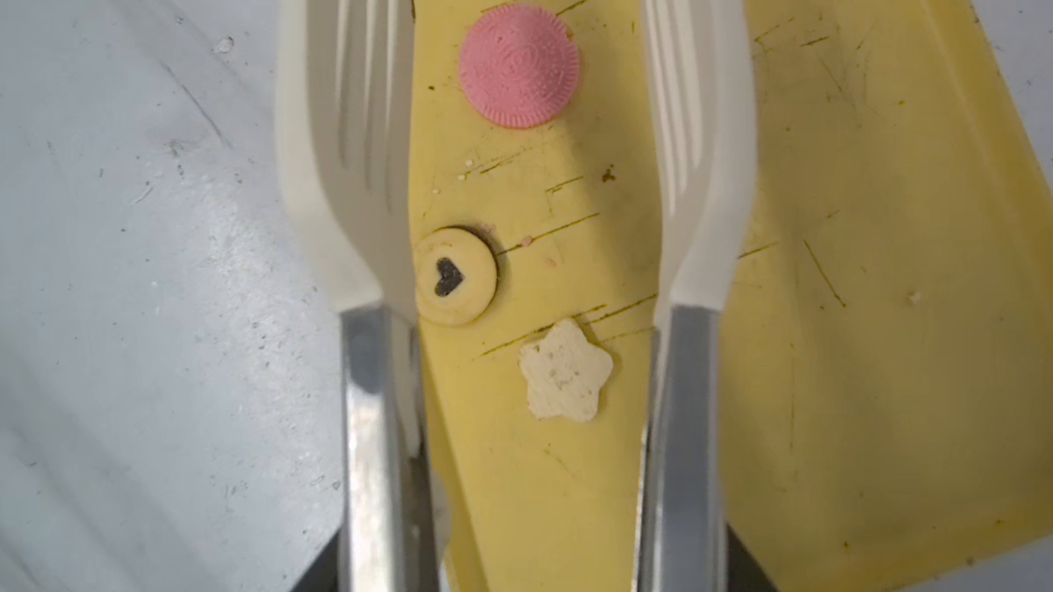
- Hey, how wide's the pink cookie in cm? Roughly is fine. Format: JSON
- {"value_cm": 4}
